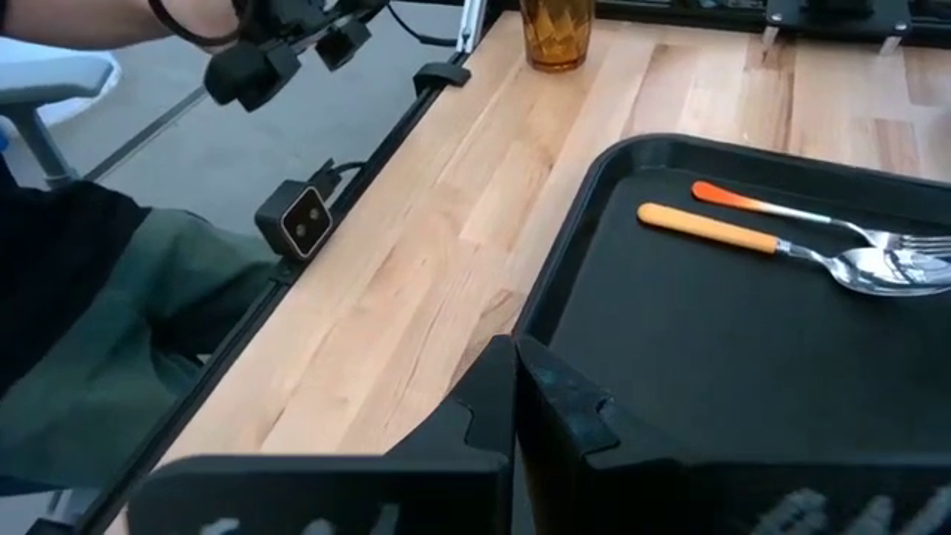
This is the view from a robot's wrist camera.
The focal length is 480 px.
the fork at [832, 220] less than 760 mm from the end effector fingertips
yes
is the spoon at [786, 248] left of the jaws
no
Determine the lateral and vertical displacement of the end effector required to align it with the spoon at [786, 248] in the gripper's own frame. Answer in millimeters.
214 mm to the right, 49 mm down
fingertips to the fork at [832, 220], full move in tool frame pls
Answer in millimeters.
257 mm to the right, 33 mm down, 248 mm forward
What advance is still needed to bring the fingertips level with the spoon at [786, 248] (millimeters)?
about 229 mm
